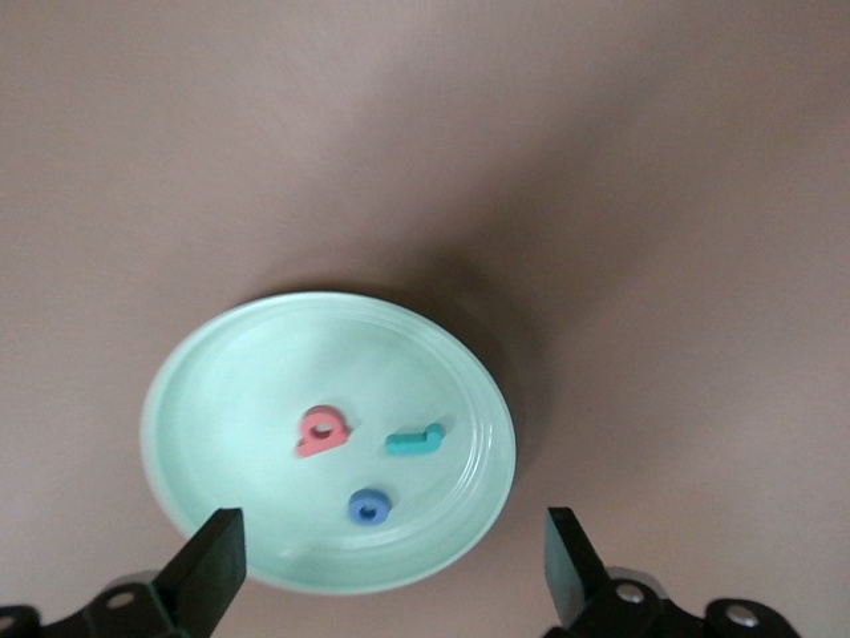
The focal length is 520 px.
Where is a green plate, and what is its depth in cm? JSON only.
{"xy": [231, 395], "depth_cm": 27.8}
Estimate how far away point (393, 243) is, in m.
0.255
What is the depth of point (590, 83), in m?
0.229
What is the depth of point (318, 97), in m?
0.229
